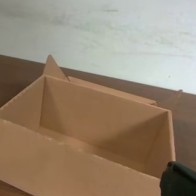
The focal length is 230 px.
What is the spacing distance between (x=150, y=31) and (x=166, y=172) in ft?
1.715

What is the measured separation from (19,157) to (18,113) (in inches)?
2.76

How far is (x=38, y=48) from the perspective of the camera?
0.621 meters

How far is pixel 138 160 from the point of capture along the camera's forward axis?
37.5 centimetres

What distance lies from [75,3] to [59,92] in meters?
0.299

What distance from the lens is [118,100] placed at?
0.341 meters

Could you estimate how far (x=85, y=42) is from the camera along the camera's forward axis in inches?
23.75

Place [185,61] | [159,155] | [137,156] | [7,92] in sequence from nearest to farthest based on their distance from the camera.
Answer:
[159,155] < [137,156] < [7,92] < [185,61]

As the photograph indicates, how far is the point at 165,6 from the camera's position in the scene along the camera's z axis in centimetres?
54.8

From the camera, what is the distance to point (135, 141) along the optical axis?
364 millimetres

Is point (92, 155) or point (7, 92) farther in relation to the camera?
point (7, 92)

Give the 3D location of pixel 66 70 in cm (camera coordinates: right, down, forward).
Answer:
(-8.7, -7.4, 62.3)

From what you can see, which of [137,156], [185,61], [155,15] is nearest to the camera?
[137,156]

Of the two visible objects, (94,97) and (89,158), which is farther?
(94,97)

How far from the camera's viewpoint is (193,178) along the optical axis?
0.083 metres

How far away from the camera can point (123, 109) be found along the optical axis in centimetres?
34.6

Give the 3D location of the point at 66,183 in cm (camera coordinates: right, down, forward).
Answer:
(-3.5, 9.4, 25.0)

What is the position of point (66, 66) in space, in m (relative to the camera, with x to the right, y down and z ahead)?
(-0.090, -0.088, 0.640)

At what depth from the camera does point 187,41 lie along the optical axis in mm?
582

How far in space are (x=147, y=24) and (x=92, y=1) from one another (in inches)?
5.60

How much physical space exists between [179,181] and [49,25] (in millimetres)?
567

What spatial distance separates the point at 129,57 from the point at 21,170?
1.422ft

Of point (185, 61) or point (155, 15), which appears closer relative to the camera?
point (155, 15)
